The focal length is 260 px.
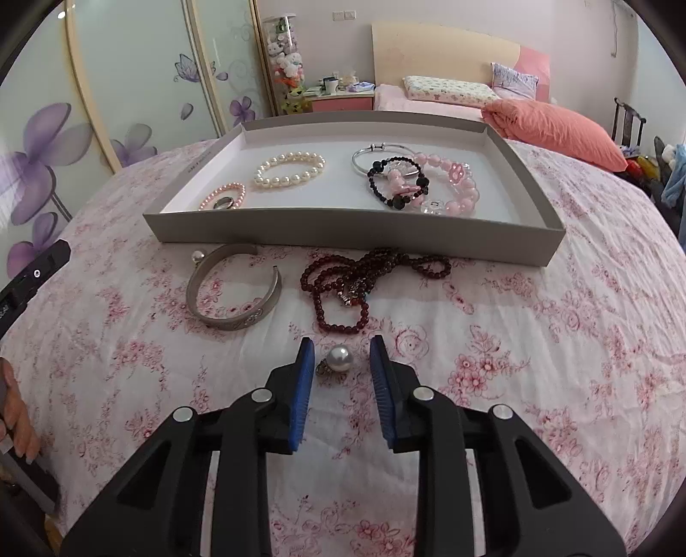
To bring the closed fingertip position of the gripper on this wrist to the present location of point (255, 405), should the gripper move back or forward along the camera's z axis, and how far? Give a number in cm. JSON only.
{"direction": "back", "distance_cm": 5.9}

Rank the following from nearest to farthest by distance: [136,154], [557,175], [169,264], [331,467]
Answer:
1. [331,467]
2. [169,264]
3. [557,175]
4. [136,154]

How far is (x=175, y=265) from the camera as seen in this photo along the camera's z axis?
0.182m

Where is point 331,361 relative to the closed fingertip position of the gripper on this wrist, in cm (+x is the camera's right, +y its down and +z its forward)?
(-0.6, 0.2, -1.1)

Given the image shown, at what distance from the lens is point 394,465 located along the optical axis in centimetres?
9.2

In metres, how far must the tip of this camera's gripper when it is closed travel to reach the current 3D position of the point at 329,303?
0.031

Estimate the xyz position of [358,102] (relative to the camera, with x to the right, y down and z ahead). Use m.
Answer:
(0.107, -1.221, 1.541)

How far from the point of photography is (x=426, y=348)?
0.413ft

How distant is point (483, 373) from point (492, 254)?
0.076 m

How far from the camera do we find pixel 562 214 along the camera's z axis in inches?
7.21

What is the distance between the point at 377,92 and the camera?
151.3 centimetres

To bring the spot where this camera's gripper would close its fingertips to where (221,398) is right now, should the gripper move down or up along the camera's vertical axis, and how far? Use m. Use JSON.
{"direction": "down", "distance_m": 0.026}

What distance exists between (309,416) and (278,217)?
114 mm

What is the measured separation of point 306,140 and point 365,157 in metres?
0.093

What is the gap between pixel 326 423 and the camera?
0.107 metres

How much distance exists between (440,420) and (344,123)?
32.1 cm

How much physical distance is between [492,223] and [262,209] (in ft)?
0.446

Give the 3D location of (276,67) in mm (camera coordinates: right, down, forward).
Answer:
(-505, -1603, 1489)

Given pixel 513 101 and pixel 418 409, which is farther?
pixel 513 101

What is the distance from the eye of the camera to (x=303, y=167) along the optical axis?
0.815 ft

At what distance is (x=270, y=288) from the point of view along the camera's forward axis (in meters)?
0.149

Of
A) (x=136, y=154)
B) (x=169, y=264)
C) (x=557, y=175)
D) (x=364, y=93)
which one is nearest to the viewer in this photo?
(x=169, y=264)

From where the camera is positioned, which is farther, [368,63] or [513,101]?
[368,63]

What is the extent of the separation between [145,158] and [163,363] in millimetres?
1162

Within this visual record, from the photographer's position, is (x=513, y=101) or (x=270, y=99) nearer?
(x=513, y=101)

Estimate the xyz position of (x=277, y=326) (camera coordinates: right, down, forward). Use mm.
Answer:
(-36, 27, 142)

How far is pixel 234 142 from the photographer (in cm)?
29.4
